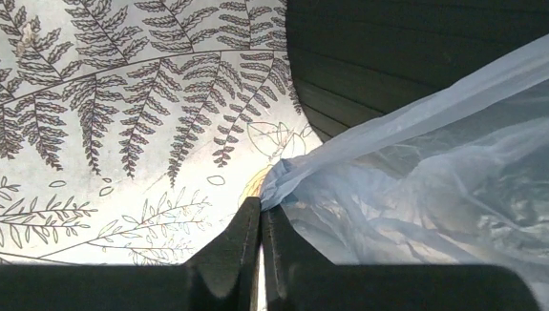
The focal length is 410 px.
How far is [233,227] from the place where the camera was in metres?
0.112

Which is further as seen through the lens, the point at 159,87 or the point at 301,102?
the point at 301,102

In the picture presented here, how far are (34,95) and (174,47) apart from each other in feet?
0.158

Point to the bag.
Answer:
[483, 155]

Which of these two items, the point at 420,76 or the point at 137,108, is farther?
the point at 137,108

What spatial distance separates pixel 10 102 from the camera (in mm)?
122

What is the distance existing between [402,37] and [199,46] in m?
0.072

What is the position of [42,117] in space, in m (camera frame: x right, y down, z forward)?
(-0.074, -0.012, 0.128)

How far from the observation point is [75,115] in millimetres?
134

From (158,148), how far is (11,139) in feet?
0.159

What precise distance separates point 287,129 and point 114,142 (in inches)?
3.10

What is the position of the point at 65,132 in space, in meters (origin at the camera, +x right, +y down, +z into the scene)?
(-0.069, -0.008, 0.134)

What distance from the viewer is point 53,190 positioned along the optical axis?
138mm

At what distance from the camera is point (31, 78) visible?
12.3 centimetres

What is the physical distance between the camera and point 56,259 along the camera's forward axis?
0.147 metres

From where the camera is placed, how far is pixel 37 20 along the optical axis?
119mm

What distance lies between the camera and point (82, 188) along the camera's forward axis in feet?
0.471

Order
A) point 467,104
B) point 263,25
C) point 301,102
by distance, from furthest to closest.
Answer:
1. point 301,102
2. point 263,25
3. point 467,104
